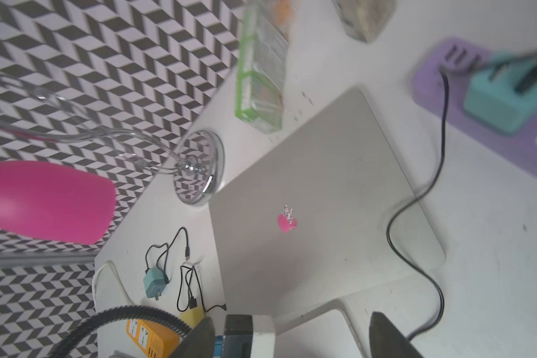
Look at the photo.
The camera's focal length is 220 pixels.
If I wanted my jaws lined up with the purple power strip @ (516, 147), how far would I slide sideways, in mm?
187 millimeters right.

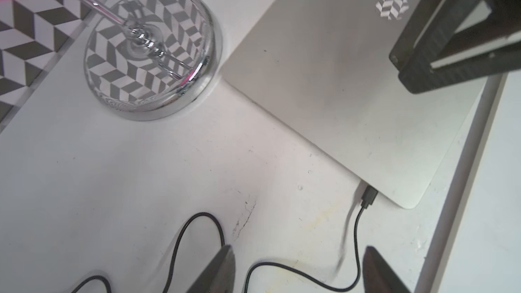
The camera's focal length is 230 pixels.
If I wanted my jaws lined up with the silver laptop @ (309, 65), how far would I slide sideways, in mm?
27 millimeters right.

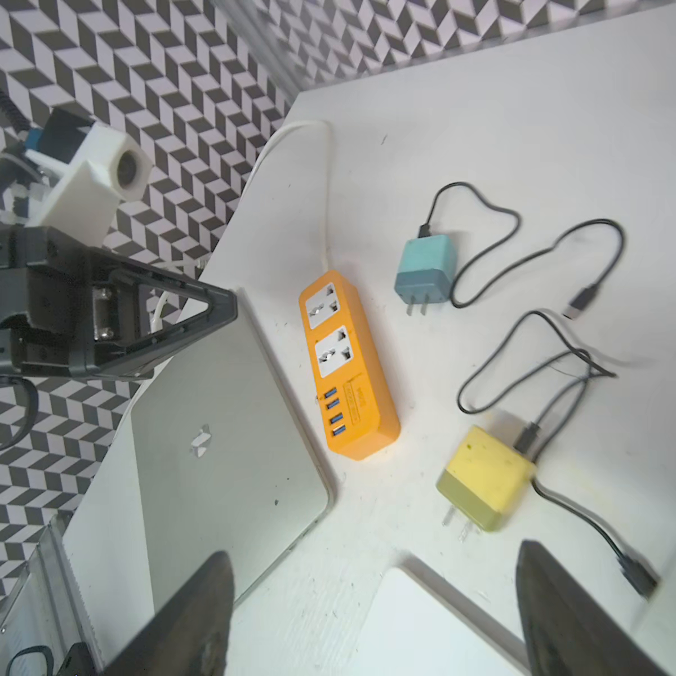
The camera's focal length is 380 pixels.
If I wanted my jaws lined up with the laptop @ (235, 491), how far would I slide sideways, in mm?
104 millimeters left.

